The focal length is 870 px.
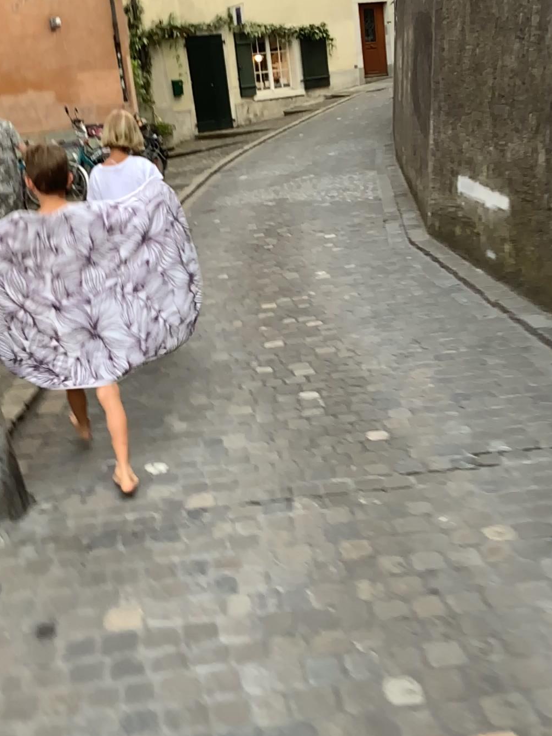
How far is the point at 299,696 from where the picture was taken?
2090 mm

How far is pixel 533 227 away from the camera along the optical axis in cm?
462

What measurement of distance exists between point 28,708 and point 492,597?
3.98ft

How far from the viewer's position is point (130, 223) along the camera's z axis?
312cm

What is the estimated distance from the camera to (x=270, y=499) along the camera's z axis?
302 centimetres

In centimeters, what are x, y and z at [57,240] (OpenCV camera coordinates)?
(-76, -44, 298)

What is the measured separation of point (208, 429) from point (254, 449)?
0.31 meters

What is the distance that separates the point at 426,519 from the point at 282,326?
87.8 inches

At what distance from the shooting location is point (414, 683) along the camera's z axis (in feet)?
6.91

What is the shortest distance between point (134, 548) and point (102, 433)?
94 centimetres

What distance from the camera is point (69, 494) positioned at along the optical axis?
3.15m

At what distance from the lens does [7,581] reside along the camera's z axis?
2.62m

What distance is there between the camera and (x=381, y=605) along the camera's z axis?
2390mm

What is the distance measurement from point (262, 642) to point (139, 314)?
4.37 ft

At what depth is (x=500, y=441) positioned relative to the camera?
129 inches

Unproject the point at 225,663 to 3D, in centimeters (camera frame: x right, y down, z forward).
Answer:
(-13, 73, 221)

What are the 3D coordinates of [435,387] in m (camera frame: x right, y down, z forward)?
(0.69, 0.08, 3.84)
